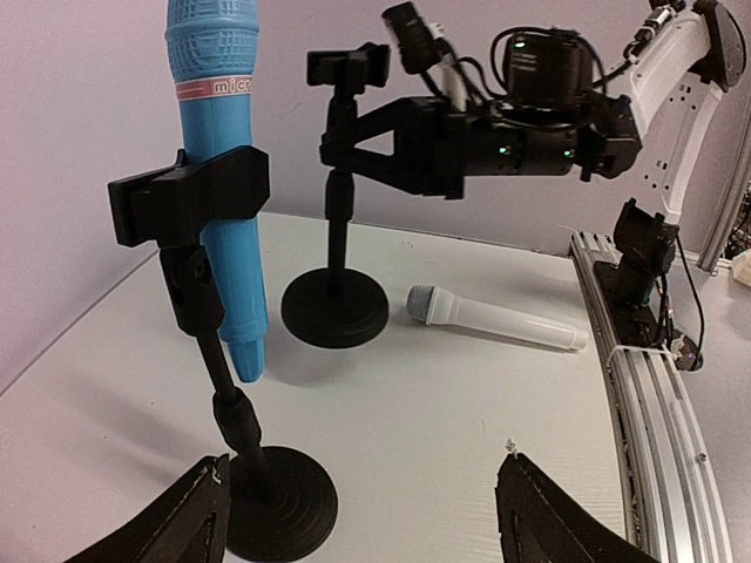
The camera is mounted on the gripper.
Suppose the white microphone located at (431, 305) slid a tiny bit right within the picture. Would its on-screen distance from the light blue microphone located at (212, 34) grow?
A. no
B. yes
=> B
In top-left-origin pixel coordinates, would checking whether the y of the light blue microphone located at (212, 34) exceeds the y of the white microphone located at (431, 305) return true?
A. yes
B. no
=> B
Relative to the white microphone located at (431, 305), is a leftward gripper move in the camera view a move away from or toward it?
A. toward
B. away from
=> B
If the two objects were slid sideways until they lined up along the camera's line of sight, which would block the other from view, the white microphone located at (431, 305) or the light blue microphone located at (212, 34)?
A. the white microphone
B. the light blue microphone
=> B
